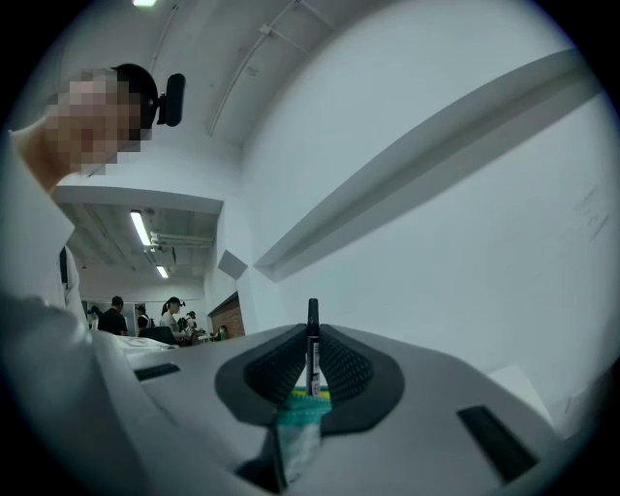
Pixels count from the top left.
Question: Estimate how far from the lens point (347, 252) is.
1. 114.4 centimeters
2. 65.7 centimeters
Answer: 2

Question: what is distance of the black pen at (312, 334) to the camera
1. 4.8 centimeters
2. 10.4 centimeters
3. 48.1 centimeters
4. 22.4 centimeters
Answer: 2

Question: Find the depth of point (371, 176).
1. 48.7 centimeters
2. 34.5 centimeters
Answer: 1

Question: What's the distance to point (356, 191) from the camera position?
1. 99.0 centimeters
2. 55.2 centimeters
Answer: 2

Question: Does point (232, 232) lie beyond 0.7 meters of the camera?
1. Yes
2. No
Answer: 1

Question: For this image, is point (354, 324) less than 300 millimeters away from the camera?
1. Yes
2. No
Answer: 2

